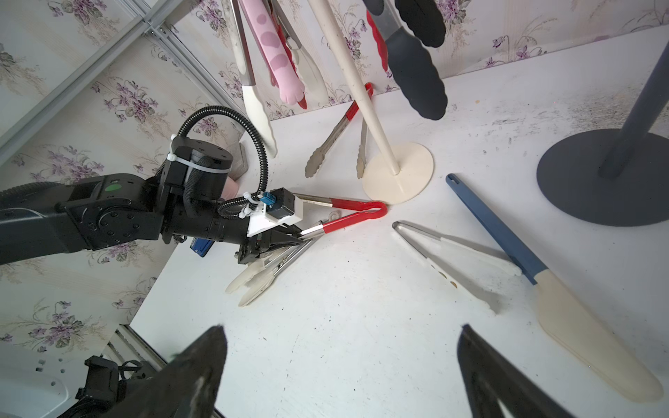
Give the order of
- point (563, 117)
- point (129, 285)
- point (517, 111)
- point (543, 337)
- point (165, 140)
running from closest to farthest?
point (543, 337), point (563, 117), point (517, 111), point (129, 285), point (165, 140)

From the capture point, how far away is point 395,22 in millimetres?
193

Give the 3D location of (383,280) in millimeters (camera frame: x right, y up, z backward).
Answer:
(73, -106, -368)

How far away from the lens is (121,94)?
65.4 centimetres

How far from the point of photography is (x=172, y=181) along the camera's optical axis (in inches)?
11.55

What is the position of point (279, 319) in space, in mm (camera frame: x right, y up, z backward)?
(-103, -188, -422)

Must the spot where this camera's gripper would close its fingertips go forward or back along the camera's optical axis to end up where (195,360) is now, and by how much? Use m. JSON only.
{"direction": "back", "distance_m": 0.017}

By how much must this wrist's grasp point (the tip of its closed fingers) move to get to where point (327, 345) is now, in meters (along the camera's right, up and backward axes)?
(-0.016, -0.147, -0.264)

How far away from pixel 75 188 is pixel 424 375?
450 mm

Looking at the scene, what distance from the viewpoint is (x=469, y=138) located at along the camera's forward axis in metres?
0.421

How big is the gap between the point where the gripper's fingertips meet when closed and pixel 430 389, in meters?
0.260

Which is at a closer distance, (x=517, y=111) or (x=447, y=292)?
(x=447, y=292)

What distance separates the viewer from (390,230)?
0.405 m

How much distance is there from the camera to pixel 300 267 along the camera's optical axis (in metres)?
0.456

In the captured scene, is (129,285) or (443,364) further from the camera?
(129,285)

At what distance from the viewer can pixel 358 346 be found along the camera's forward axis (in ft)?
1.108

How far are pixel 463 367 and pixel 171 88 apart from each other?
973 millimetres

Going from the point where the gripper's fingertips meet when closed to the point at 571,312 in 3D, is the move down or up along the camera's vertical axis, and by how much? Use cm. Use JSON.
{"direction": "down", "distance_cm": 4.5}

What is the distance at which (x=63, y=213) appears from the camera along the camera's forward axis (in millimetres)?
245

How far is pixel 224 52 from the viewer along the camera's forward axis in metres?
0.725

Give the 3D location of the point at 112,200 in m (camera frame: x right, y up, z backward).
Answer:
(-0.247, 0.007, -0.258)

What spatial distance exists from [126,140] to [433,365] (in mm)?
889

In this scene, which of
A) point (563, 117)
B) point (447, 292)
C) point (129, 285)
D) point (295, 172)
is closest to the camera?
point (447, 292)

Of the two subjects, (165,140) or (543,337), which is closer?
(543,337)

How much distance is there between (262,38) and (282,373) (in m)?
0.422

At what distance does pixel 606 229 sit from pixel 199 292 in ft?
2.389

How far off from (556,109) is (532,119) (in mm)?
33
